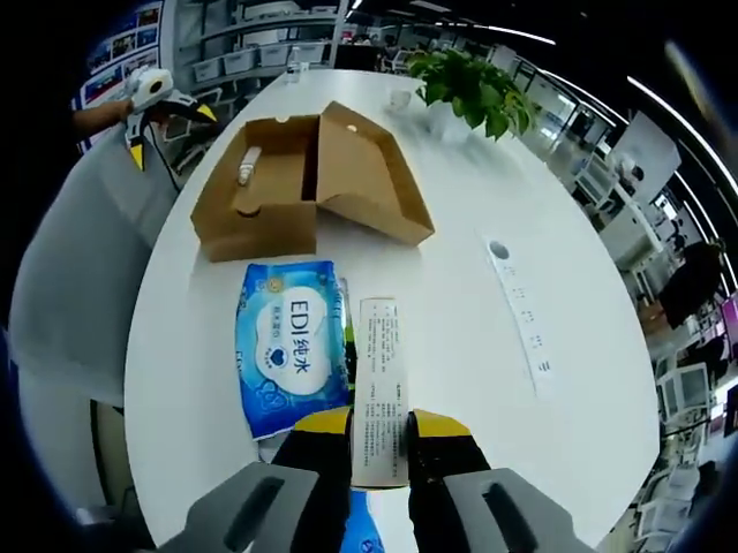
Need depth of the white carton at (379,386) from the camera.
That's 4.6 in.
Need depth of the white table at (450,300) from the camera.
That's 12.7 in.
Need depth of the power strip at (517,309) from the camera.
That's 13.4 in.
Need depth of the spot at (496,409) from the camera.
That's 10.2 in.
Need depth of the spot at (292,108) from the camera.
That's 22.5 in.
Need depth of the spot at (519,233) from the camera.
That's 17.4 in.
